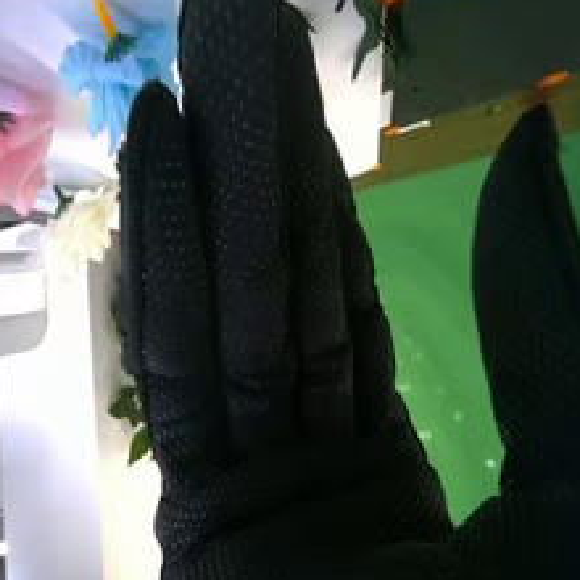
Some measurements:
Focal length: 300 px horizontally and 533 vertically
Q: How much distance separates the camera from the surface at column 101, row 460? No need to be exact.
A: The depth is 268 cm.
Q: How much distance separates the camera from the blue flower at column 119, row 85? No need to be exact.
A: The depth is 12 cm.
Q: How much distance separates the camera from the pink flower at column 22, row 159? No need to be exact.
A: The depth is 14 cm.
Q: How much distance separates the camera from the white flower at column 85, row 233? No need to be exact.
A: The depth is 23 cm.
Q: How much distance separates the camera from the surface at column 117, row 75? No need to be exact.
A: The depth is 11 cm.
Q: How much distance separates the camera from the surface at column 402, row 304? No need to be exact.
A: The depth is 117 cm.
